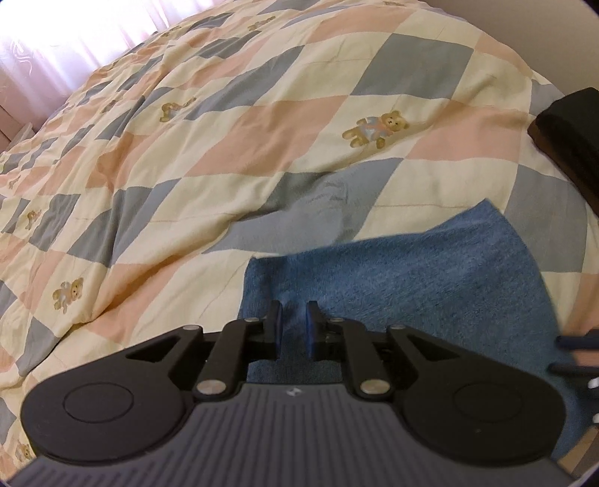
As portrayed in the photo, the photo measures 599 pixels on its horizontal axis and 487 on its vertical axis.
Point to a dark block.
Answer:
(569, 127)

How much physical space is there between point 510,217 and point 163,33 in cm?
101.7

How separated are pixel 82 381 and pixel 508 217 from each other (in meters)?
0.315

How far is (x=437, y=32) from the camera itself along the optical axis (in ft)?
1.002

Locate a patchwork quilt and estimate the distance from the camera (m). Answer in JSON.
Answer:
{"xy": [261, 124], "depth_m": 0.344}

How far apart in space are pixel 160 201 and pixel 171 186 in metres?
0.024

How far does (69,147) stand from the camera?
0.508m

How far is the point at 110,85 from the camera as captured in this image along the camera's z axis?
592mm

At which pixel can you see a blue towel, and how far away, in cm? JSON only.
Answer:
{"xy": [430, 277], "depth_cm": 16.4}

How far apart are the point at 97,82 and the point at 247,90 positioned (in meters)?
0.729

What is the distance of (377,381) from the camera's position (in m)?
0.061

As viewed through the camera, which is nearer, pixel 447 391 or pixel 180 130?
pixel 447 391

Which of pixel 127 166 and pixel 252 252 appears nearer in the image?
pixel 252 252

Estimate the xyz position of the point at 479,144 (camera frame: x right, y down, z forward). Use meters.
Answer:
(0.214, -0.108, 0.256)

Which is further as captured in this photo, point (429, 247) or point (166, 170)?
point (166, 170)

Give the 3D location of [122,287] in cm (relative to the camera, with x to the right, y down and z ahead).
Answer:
(-20.2, 6.0, 27.7)

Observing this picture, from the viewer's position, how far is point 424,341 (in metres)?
0.081

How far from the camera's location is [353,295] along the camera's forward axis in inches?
6.42

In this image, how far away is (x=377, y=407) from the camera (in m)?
0.053

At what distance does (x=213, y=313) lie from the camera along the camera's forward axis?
23.0 cm
